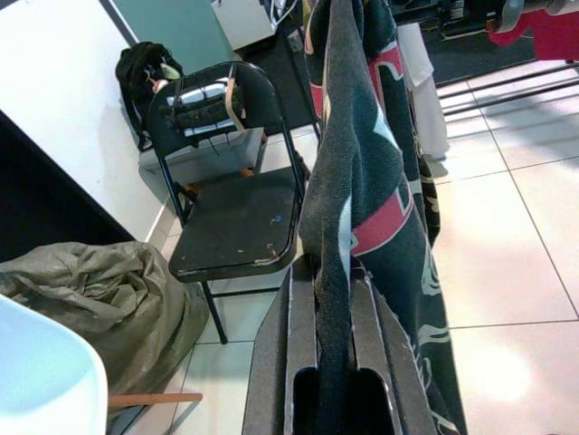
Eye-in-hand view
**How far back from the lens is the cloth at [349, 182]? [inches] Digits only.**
3.4

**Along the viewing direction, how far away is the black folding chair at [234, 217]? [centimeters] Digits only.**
98.9

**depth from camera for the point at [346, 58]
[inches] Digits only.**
4.1

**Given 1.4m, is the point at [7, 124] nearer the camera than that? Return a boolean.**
true

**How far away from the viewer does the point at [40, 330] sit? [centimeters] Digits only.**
71.3

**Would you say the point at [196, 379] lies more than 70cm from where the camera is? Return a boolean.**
true

